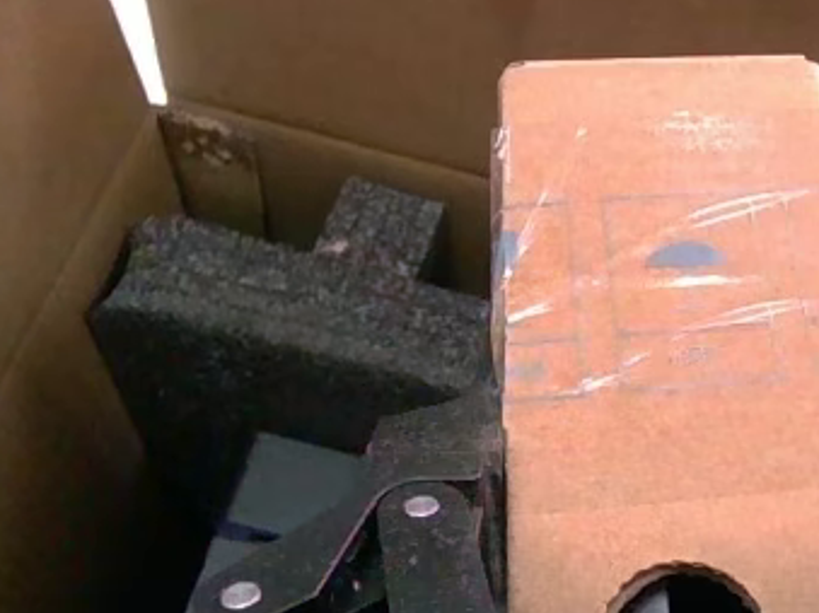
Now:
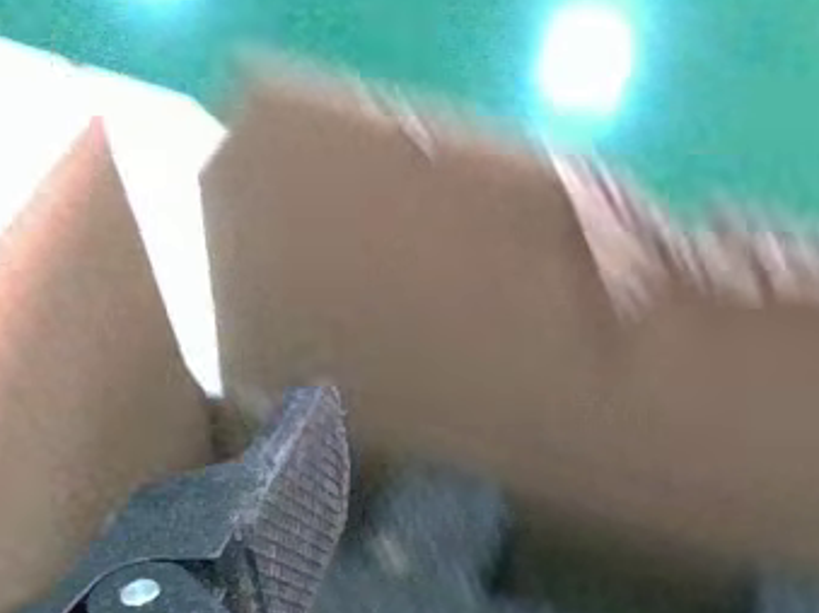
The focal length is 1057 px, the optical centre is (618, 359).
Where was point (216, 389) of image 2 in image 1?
[161, 98]
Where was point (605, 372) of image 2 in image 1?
[506, 33]
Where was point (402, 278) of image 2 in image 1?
out of view
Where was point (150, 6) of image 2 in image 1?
out of view
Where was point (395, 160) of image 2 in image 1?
out of view
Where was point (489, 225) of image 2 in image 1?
out of view
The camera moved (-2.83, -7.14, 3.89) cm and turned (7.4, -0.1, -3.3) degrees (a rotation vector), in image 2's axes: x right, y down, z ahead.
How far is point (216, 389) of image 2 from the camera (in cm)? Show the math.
In image 1: (161, 98)
Lens distortion: small
Corrected for the turn = (161, 98) rotated by (-7.4, 0.1, 3.3) degrees = (186, 214)
Disparity in y = 214 − 389 = -175 px
Pixels from centre = 214 − 359 = -145 px
Depth = (focal length × move down − pixels from centre × move ahead) / disparity = (1057 × (-7.14) − (-145) × 3.89) / (-175) = (-7546.98 − (-564.05)) / (-175) = -6982.93 / (-175) = 39.9 cm
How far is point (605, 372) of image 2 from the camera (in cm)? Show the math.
In image 1: (506, 33)
Lens distortion: small
Corrected for the turn = (506, 33) rotated by (-7.4, 0.1, 3.3) degrees = (526, 172)
Disparity in y = 172 − 372 = -200 px
Pixels from centre = 172 − 359 = -187 px
Depth = (focal length × move down − pixels from centre × move ahead) / disparity = (1057 × (-7.14) − (-187) × 3.89) / (-200) = (-7546.98 − (-727.43)) / (-200) = -6819.55 / (-200) = 34.1 cm
